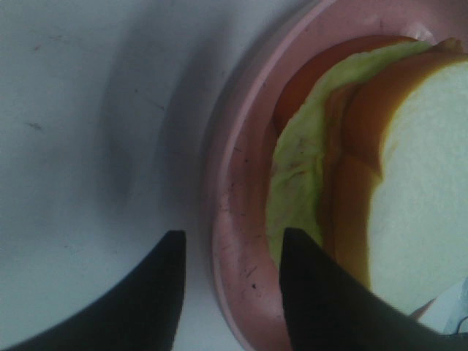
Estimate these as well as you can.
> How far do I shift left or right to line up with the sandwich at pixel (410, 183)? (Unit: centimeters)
I'd say 7.8 centimeters right.
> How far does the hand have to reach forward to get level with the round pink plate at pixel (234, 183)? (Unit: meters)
Around 0.049 meters to go.
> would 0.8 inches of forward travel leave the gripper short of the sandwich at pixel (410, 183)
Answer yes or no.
yes
